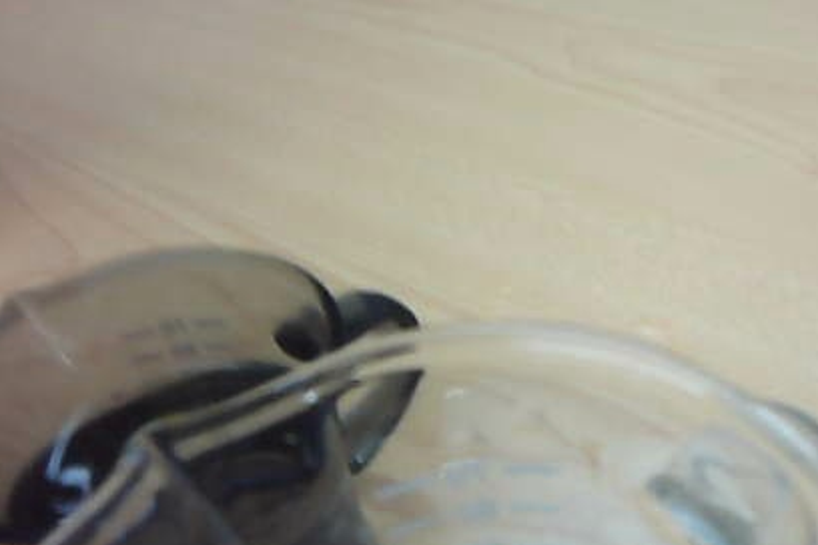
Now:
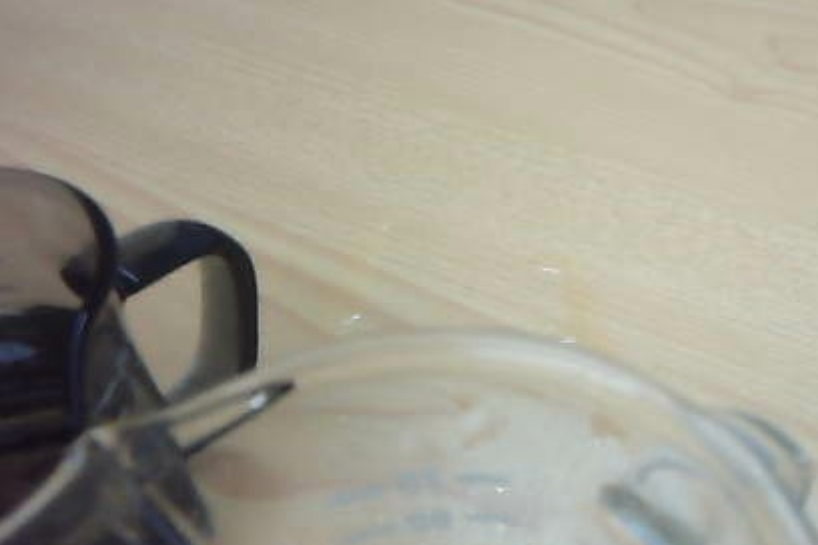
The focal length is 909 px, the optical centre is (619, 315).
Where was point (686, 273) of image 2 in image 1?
[777, 338]
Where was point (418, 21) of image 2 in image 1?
[523, 100]
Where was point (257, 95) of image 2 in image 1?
[386, 168]
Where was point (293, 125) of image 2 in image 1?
[419, 196]
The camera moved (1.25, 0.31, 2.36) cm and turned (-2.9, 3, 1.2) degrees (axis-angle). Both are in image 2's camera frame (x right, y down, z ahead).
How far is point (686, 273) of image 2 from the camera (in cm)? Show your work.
In image 1: (777, 338)
Lens distortion: small
With the camera's turn undone = (777, 338) rotated by (2.9, -3, -1.2) degrees = (728, 289)
Parallax in x = 728 − 686 = 42 px
Pixels from centre = 728 − 619 = 109 px
Depth = (focal length × move right − pixels from centre × move ahead) ÷ parallax = (909 × 1.25 − 109 × 2.36) ÷ 42 = (1136.25 − 257.24) ÷ 42 = 879.01 ÷ 42 = 20.9 cm
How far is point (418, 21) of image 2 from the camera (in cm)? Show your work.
In image 1: (523, 100)
Lens distortion: small
With the camera's turn undone = (523, 100) rotated by (2.9, -3, -1.2) degrees = (468, 52)
Parallax in x = 468 − 418 = 50 px
Pixels from centre = 468 − 619 = -151 px
Depth = (focal length × move right − pixels from centre × move ahead) ÷ parallax = (909 × 1.25 − (-151) × 2.36) ÷ 50 = (1136.25 − (-356.36)) ÷ 50 = 1492.61 ÷ 50 = 29.9 cm
